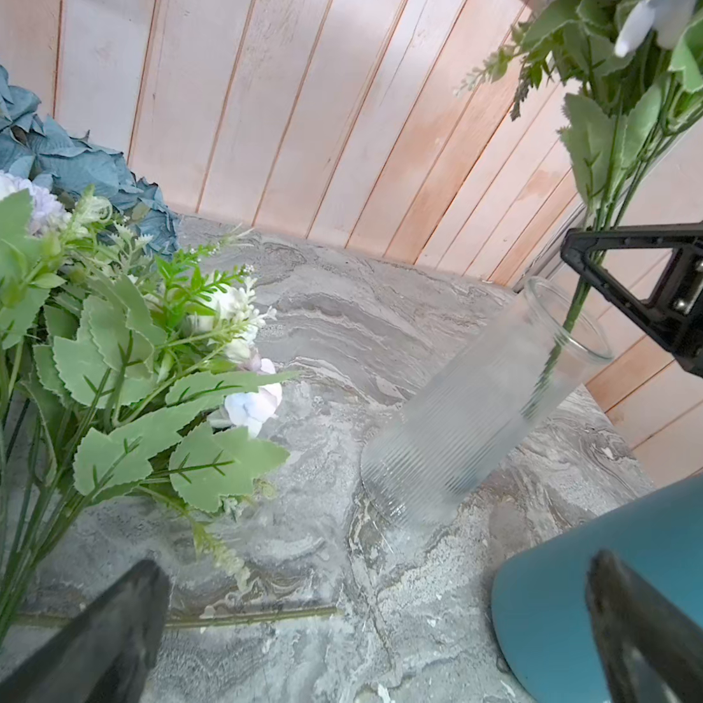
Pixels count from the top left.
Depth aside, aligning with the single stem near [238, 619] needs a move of 76 millimeters left and 161 millimeters down.
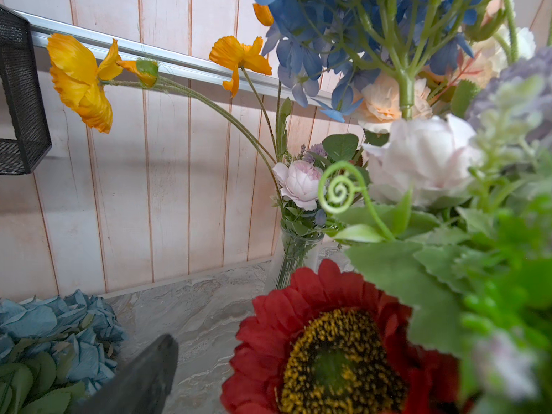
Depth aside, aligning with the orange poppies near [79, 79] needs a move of 157 millimeters left and 87 millimeters up.
